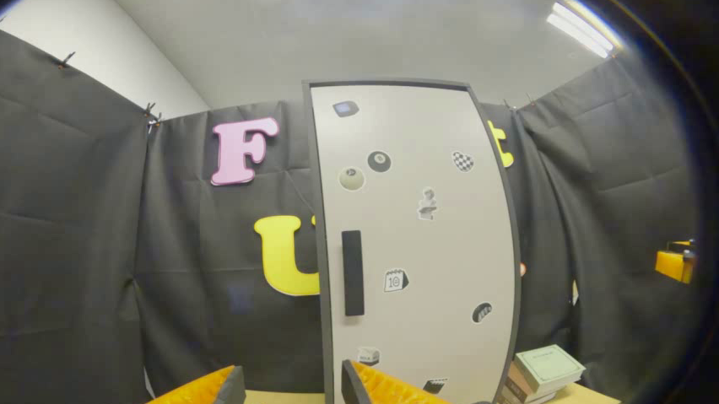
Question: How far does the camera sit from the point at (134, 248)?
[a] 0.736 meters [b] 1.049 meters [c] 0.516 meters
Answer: a

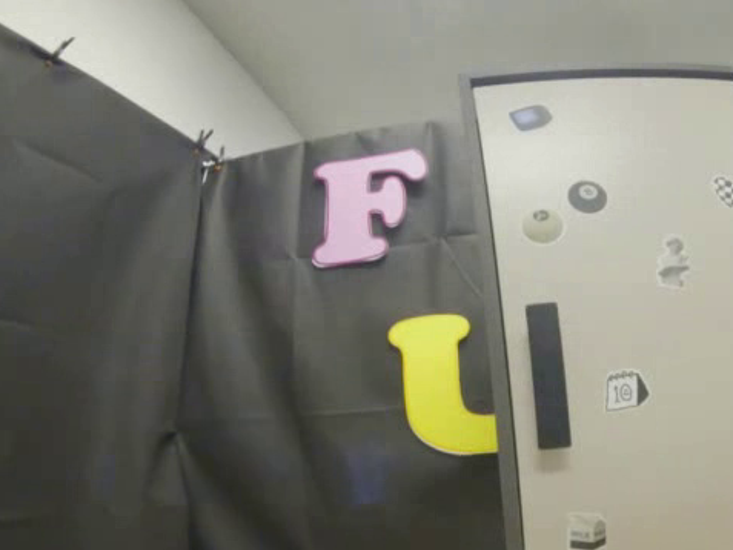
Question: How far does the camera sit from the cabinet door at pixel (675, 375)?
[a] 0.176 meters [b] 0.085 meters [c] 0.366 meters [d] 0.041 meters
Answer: c

